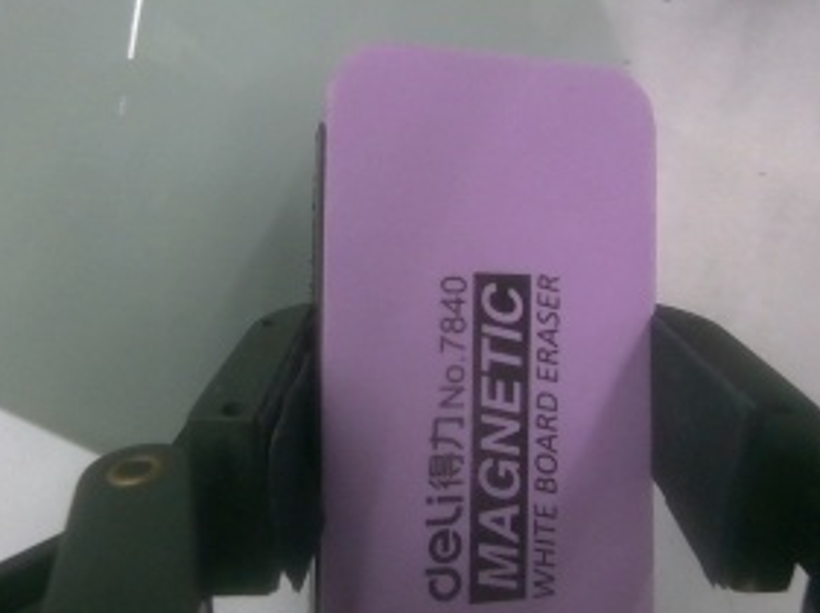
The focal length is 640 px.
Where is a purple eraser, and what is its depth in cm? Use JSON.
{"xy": [488, 264], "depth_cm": 8.0}
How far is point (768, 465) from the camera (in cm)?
6.8
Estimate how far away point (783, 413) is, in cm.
6.6
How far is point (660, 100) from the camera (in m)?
0.275
